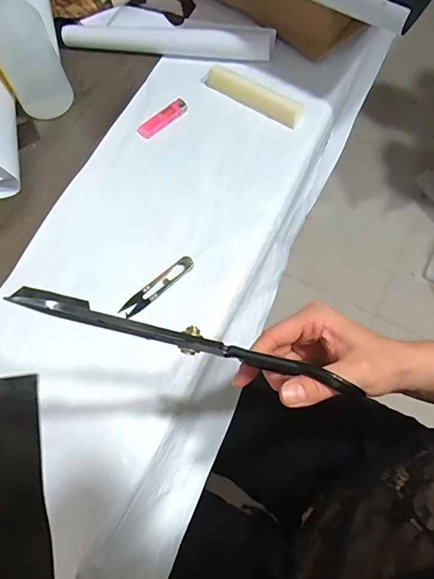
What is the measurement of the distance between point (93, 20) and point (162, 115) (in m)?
0.215

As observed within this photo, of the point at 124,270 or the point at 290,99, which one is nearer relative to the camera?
the point at 124,270

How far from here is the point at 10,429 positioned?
0.722 ft

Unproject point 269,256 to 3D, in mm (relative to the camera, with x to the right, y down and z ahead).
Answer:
(69, -44, 541)

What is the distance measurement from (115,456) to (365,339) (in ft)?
0.888

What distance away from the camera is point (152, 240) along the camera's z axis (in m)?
0.525

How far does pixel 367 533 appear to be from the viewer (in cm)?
27.7

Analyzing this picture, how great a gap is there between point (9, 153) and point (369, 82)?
55.2cm

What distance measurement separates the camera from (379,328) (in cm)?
120.2

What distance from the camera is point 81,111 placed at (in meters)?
0.613

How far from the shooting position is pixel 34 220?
1.738 feet

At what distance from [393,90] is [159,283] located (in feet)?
4.823

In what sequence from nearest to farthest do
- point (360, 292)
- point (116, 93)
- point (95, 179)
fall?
point (95, 179) < point (116, 93) < point (360, 292)

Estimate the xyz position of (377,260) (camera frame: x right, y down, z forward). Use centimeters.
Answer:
(51.4, -9.3, 131.9)

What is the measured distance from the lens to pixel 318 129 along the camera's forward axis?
22.71 inches

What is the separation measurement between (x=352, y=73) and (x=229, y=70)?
0.194m

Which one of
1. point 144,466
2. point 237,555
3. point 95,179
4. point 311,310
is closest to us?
point 311,310

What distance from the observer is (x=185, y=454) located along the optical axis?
1.522 feet

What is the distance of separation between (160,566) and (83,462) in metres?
0.148

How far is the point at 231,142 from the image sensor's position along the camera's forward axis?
0.564 meters

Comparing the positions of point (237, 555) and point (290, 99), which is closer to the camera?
point (237, 555)

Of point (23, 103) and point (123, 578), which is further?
point (23, 103)

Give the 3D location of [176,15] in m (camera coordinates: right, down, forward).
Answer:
(-0.064, -0.436, 0.658)
